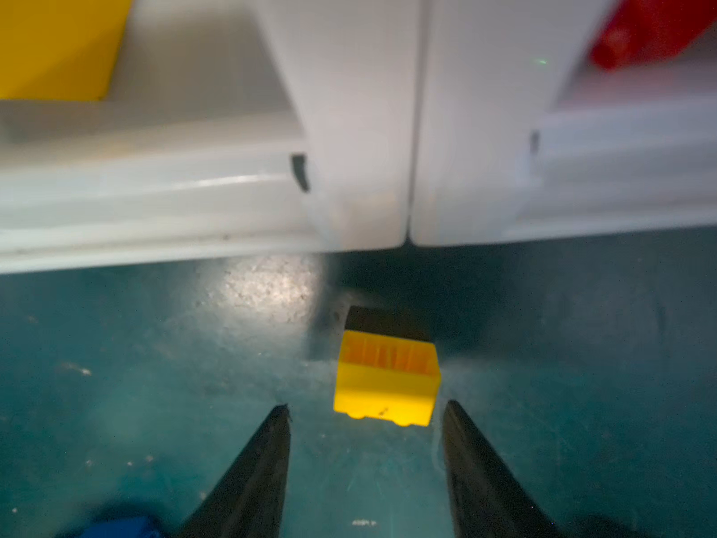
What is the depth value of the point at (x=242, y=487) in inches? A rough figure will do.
3 in.

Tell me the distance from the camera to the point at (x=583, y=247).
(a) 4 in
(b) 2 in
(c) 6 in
a

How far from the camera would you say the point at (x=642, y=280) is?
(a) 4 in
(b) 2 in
a

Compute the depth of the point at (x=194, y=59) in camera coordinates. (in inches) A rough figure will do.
3 in.

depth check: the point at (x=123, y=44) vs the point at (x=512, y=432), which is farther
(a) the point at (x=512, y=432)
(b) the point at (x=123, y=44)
a

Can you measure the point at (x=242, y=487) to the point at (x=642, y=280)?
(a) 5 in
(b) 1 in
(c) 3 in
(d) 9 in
a

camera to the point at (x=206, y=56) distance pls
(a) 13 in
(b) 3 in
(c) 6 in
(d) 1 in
b

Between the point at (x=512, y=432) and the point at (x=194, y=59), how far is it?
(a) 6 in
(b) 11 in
a

